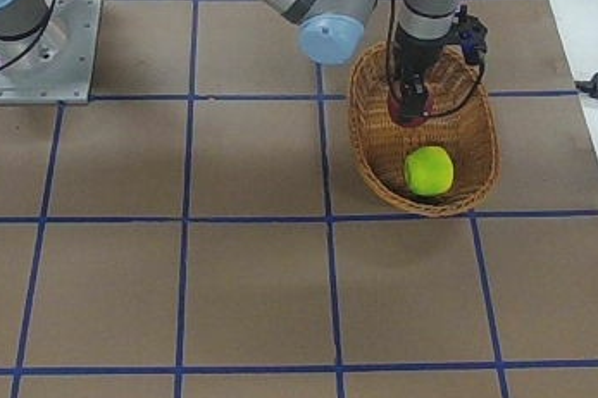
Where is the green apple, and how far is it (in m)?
(429, 169), 1.005 m
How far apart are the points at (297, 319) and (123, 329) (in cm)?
26.8
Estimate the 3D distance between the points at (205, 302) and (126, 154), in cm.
30.1
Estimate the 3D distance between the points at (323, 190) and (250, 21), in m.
0.388
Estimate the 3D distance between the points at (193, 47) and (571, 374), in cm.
84.0
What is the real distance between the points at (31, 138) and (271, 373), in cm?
58.4
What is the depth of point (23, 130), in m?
1.151
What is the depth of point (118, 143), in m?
1.137
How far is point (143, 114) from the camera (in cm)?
116.7
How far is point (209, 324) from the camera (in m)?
0.981
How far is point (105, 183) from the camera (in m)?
1.098
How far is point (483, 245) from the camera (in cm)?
103.6
